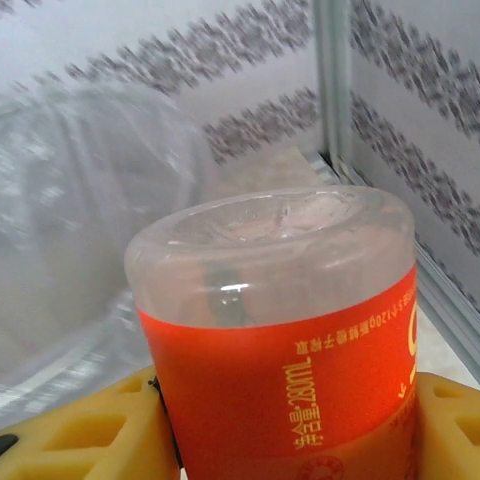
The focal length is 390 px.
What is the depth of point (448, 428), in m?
0.07
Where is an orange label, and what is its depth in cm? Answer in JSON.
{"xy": [306, 385], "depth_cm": 6.3}
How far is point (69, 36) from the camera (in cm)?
40.9
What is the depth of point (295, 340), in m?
0.06
